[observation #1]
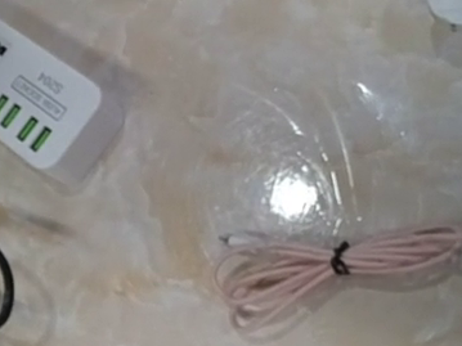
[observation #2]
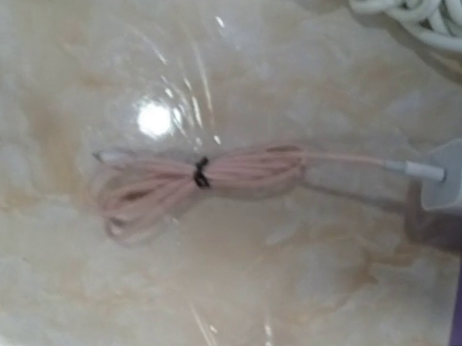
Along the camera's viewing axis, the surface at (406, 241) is 24.5 cm out.
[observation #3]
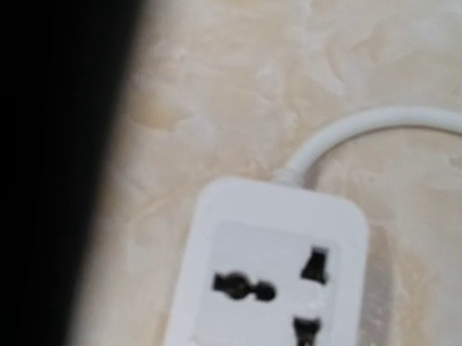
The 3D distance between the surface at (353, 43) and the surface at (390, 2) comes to 3.0 cm.
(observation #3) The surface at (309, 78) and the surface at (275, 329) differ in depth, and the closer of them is the surface at (275, 329).
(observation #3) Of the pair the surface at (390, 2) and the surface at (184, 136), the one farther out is the surface at (390, 2).
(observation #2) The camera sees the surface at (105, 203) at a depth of 23.7 cm.
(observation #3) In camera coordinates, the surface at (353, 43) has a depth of 21.4 cm.
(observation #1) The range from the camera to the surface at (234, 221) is 30.1 cm.
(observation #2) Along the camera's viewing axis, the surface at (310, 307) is 23.8 cm out.
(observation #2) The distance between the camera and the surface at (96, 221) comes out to 23.6 cm.
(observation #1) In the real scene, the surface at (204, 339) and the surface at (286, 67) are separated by 13.4 cm, point to point.
